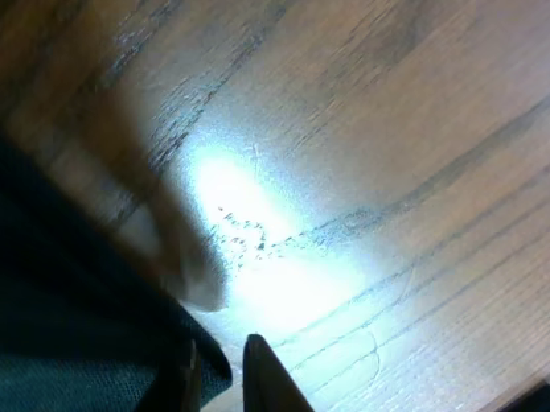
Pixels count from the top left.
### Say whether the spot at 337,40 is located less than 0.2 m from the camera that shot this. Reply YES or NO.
YES

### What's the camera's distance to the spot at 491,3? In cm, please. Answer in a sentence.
Looking through the camera, the spot at 491,3 is about 8.9 cm away.

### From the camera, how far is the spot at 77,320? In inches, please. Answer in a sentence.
In camera coordinates, the spot at 77,320 has a depth of 3.3 in.

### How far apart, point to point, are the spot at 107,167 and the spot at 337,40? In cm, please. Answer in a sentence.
From the spot at 107,167 to the spot at 337,40 it is 4.7 cm.

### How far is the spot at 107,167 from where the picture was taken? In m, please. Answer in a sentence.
In camera coordinates, the spot at 107,167 has a depth of 0.072 m.

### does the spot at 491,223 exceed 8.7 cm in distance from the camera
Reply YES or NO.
YES

